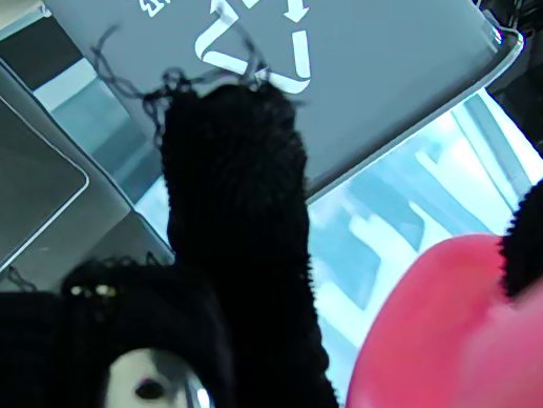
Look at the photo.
- Is distance camera to the spot at pixel <160, 25> smaller than 900 millimeters?
- Yes
- Tell me which of the spot at pixel <504, 192> and the spot at pixel <396, 60> is more distant from the lens.
- The spot at pixel <504, 192>
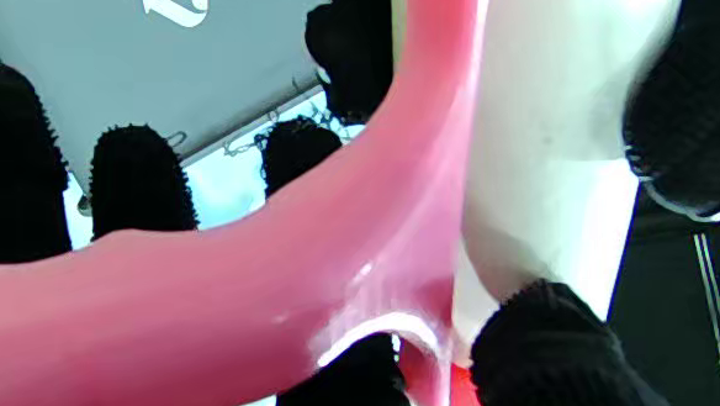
- Is distance camera to the spot at pixel <714, 290> smaller than 2000 millimeters?
- No
- Tell me which of the spot at pixel <513, 258> and the spot at pixel <470, 43> is more distant from the lens.
- The spot at pixel <513, 258>
